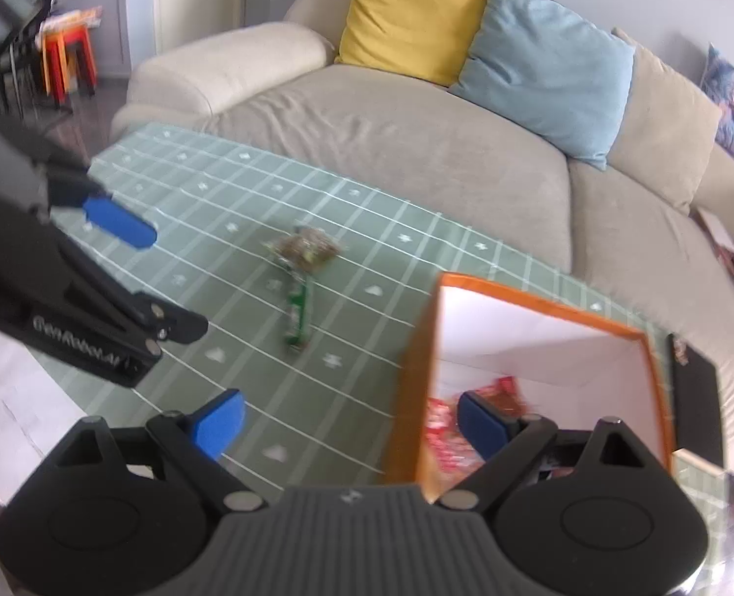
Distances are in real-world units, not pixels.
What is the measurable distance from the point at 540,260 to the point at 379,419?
0.337 metres

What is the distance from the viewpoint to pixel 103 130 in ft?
4.601

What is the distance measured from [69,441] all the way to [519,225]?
0.592 m

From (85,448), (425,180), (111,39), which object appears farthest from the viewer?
(111,39)

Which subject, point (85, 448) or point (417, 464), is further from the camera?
point (417, 464)

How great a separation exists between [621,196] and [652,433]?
2.203 ft

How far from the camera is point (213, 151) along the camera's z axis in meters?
0.529

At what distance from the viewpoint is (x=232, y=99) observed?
2.267ft

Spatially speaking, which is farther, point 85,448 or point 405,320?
point 405,320

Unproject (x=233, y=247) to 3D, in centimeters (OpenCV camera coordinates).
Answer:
(-15.3, -5.9, 40.2)

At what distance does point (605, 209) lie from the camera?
2.035ft

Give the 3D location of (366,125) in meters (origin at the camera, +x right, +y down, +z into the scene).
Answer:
(0.000, -0.319, 0.631)

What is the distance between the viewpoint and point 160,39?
1.620 metres

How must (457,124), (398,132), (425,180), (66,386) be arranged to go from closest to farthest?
(66,386), (425,180), (398,132), (457,124)

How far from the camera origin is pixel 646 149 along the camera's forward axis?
719 mm

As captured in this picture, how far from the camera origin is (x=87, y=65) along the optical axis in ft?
4.727

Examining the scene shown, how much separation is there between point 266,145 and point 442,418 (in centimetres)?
52.2

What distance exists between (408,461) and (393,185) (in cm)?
44.0

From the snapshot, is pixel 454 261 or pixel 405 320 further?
pixel 454 261

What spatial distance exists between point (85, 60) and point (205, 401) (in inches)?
99.64

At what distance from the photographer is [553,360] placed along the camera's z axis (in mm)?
320

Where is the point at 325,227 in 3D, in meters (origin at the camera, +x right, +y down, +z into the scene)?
(-0.051, -0.088, 0.447)

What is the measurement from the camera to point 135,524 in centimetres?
4.2
